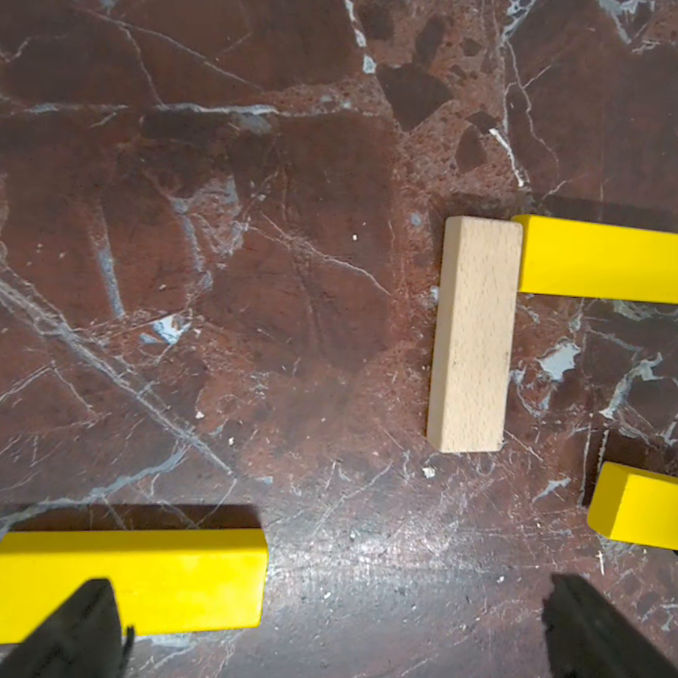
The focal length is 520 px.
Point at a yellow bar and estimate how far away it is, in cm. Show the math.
Pixel: (655, 510)
Edge pixels: (659, 546), (676, 478)
Apparent span = sqrt((676 - 659)^2 + (546 - 478)^2) = 70 px
Real span: about 3.2 cm
Distance from the camera = focal length * real span / apparent span = 520 * 3.2 / 70 = 23.8 cm
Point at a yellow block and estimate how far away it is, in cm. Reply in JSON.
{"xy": [188, 578], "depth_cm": 18.6}
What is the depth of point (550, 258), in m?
0.218
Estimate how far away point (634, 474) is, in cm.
23.2
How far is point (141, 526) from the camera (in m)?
0.196
